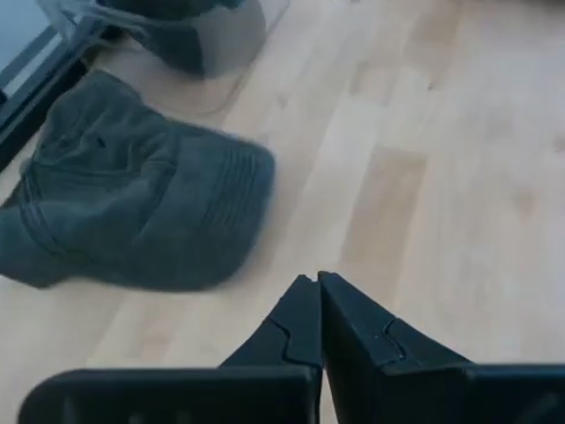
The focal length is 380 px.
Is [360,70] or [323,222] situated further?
[360,70]

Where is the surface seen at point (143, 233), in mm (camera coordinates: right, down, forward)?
(-91, 14, 247)

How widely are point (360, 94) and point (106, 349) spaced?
319 millimetres

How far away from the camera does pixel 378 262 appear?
302 mm

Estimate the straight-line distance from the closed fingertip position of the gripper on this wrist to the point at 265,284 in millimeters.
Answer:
188

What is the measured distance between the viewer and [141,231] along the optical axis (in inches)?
9.72

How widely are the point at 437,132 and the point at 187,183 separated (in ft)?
0.786

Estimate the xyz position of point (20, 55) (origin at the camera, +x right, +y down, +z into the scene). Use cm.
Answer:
(-115.1, -68.5, 165.1)

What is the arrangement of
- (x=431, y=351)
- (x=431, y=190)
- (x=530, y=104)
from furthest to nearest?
(x=530, y=104) > (x=431, y=190) > (x=431, y=351)

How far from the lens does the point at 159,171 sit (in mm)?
277

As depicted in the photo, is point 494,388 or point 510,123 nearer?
point 494,388

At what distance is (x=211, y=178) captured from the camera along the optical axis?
293 mm

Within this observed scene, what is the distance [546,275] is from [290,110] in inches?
10.29

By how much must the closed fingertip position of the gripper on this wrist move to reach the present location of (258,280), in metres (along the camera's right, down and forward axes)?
(-0.028, 0.033, 0.184)

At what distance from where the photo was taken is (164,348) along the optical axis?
0.270 metres

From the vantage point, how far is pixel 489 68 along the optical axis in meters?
0.405

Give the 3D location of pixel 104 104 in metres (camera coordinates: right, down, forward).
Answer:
(-0.149, -0.090, 0.315)

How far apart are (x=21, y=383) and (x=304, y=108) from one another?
32.0 centimetres

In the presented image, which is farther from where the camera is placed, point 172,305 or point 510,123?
point 510,123

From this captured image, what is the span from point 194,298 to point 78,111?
0.188m

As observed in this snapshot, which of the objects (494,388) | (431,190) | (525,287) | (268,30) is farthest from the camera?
(268,30)

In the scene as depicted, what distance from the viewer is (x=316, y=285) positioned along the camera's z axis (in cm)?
9.5

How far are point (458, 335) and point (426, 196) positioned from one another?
0.117 m

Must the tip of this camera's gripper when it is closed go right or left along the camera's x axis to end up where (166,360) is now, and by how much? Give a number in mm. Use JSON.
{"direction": "left", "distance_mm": 91}

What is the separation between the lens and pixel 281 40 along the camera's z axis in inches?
16.59

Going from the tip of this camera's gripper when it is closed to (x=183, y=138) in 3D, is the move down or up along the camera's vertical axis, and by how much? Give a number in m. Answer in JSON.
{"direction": "up", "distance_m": 0.078}

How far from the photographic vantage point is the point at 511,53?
417 millimetres
